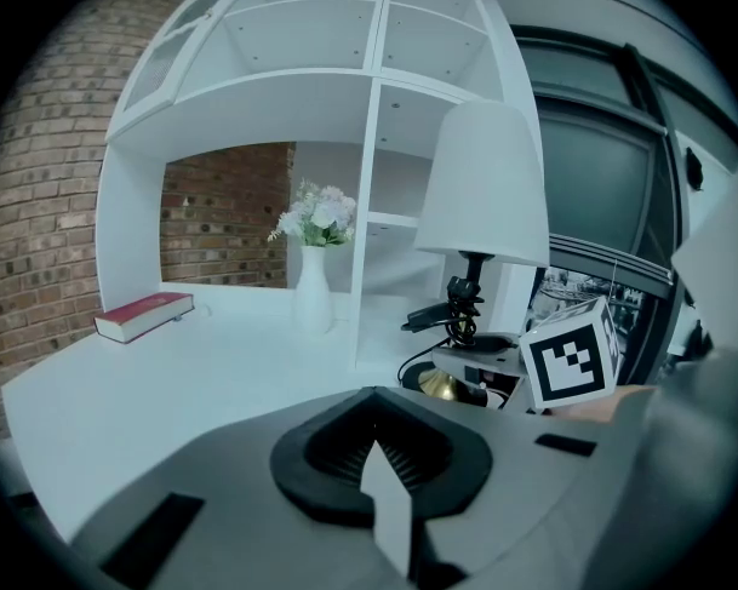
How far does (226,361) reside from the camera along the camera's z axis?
26.8 centimetres

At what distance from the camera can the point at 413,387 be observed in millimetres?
240

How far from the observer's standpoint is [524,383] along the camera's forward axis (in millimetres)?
123

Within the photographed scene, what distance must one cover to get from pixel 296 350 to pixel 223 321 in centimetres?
25.2

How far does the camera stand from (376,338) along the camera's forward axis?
0.41 m

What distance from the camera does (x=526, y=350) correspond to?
0.12m

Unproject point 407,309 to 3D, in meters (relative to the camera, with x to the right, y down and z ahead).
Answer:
(0.113, 0.043, 0.527)

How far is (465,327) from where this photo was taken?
0.666 ft

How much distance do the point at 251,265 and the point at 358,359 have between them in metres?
0.81

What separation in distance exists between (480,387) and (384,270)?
52.1cm

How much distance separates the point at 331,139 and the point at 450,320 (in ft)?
1.71

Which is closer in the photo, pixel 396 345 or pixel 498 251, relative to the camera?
pixel 498 251

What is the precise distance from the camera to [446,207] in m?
0.15

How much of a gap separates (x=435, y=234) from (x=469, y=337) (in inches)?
5.23

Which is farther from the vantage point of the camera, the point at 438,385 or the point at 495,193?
the point at 438,385

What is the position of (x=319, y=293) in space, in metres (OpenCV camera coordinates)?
(-0.107, -0.003, 0.388)

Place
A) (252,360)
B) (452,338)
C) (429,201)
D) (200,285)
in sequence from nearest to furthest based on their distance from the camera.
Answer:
(429,201), (452,338), (252,360), (200,285)

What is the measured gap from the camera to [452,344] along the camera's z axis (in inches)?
8.67

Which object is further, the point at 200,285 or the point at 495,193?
the point at 200,285

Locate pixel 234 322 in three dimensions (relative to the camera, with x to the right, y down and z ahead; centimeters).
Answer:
(-35.0, 7.3, 41.2)

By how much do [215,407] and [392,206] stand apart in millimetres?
601

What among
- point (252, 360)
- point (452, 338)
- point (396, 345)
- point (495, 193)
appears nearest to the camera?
point (495, 193)

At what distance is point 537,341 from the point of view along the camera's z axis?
110 millimetres
